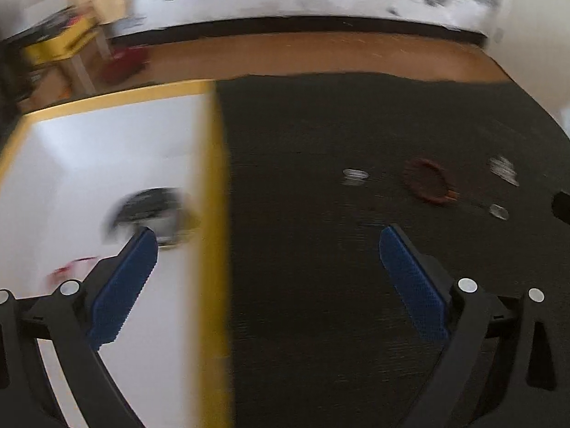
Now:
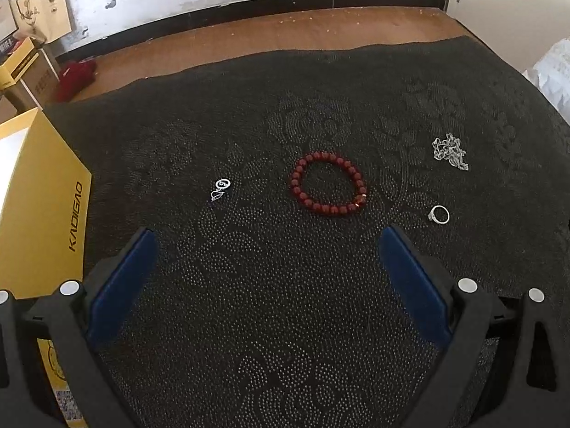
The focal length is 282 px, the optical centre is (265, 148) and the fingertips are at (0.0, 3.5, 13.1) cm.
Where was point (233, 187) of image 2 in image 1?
[359, 176]
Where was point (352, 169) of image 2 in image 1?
[444, 173]
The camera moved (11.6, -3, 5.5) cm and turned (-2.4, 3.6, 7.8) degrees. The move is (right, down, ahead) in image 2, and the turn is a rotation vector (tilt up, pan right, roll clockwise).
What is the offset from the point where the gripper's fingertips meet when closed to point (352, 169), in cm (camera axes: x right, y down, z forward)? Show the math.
Match in image 1: (444, 173)
Lens distortion: too large to triangulate
Estimated depth ≈ 24.4 cm
Right of the camera ≈ 7.8 cm
Down from the camera ≈ 1.8 cm
Offset = (right, down, depth) − fingertips = (7.8, 1.8, 24.4) − (0.0, 3.5, 13.1) = (7.8, -1.7, 11.3) cm
Between the fingers? no
